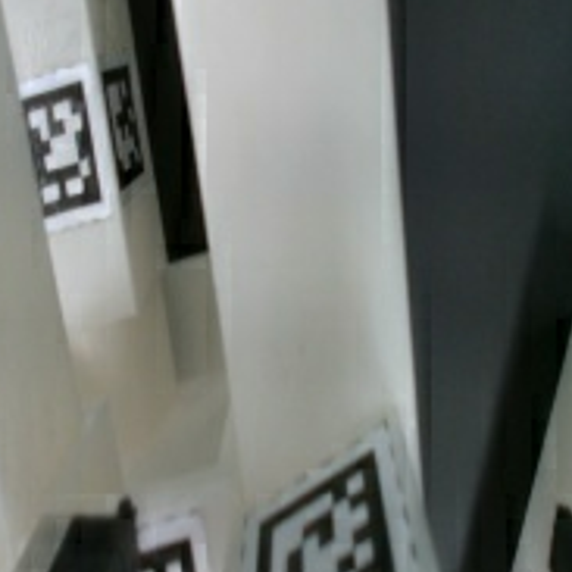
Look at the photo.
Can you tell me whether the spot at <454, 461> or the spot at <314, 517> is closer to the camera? spot at <314, 517>
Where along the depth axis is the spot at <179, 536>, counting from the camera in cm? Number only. 8.6
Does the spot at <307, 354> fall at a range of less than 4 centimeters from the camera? no
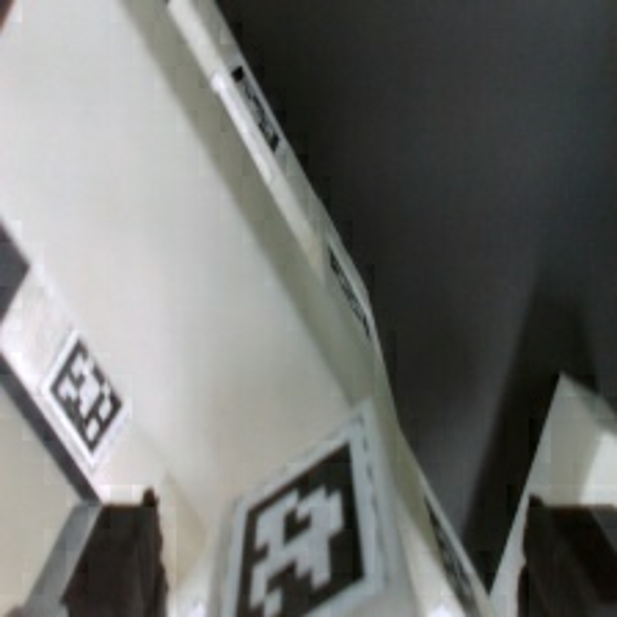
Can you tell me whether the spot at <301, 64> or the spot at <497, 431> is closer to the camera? spot at <301, 64>
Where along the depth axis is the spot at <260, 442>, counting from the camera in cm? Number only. 8.3
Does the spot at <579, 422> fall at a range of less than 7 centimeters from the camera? no
